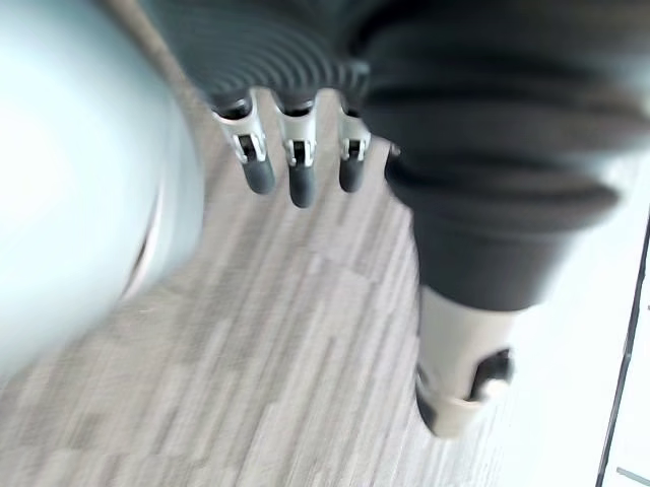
Is the spot at (360, 26) nearer the camera than the spot at (284, 256) is?
Yes.
Is the spot at (208, 95) nearer the camera than the spot at (488, 168) is?
No.
Is the spot at (626, 117) nearer the camera than the spot at (322, 28) is?
Yes.
Estimate the distance between the camera and the spot at (118, 439). I need it in metres.
0.547 m.
Measure the spot at (208, 95) to the spot at (488, 168), straight line. I need it in metres.
0.113 m.
Say how far the spot at (626, 117) is from the spot at (284, 256). I need it in metres.
0.709 m.
